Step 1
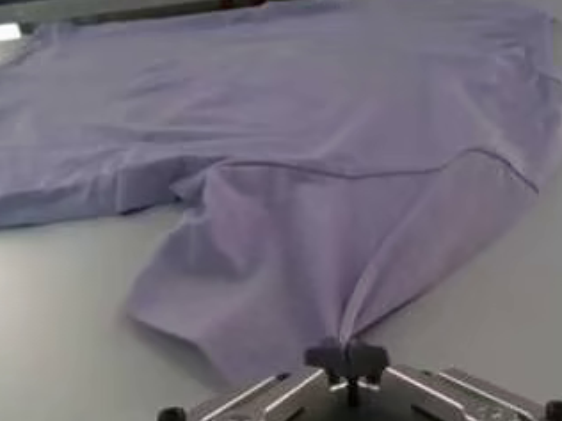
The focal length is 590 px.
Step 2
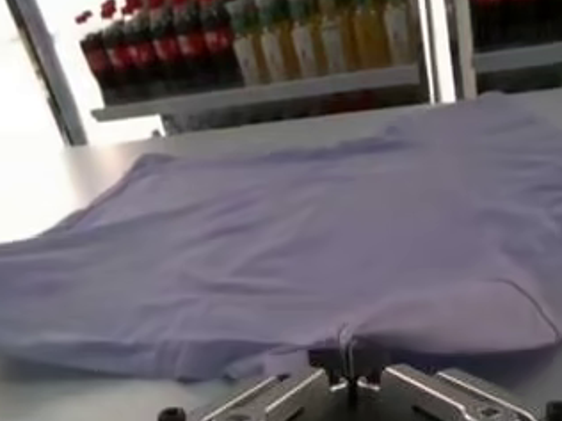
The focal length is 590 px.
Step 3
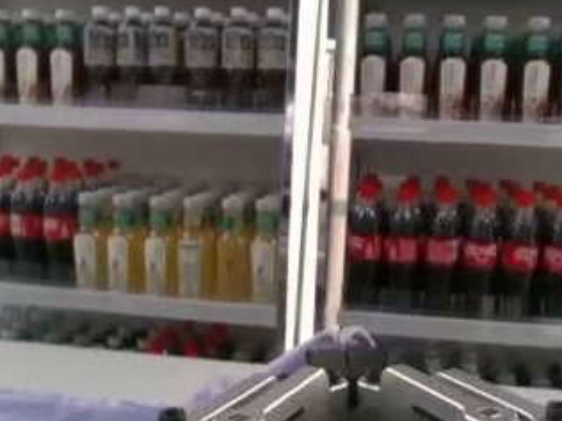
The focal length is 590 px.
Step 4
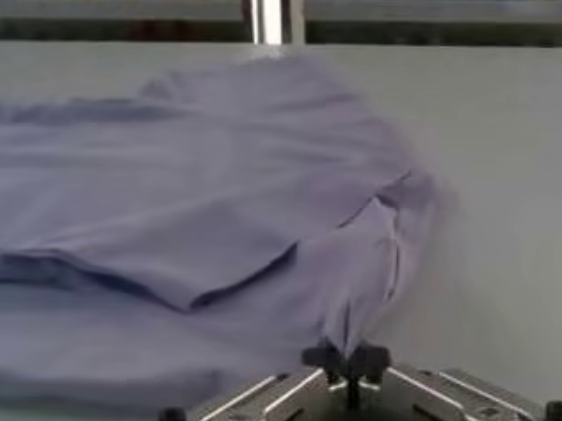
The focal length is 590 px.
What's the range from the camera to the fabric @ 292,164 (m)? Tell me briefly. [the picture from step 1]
That's 0.355 metres.

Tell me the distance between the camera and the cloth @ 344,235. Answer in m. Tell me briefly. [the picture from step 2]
Somewhere near 0.494 metres.

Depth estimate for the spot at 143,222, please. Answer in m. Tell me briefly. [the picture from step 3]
1.198 metres or so.

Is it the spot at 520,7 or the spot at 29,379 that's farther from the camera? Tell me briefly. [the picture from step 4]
I think the spot at 520,7.

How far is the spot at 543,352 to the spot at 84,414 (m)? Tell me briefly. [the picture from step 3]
Roughly 1.023 metres.

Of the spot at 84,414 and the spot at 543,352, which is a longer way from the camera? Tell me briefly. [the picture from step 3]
Probably the spot at 543,352.

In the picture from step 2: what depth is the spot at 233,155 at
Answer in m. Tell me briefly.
I'd estimate 0.741 metres.

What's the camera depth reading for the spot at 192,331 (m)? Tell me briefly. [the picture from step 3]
Estimated at 1.303 metres.

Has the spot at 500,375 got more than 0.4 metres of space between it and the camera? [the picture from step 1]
No.

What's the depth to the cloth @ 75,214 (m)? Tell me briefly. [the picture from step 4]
0.347 metres, roughly.

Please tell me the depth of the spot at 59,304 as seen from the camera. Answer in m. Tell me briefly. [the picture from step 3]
It's about 1.187 metres away.

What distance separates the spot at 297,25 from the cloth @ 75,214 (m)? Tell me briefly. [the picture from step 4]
approx 0.804 metres

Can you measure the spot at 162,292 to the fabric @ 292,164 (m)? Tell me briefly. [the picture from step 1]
Around 0.114 metres, point to point.

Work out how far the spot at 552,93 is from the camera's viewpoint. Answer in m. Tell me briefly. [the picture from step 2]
It's 0.681 metres away.

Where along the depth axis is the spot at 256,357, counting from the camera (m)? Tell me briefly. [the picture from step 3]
Around 1.252 metres.

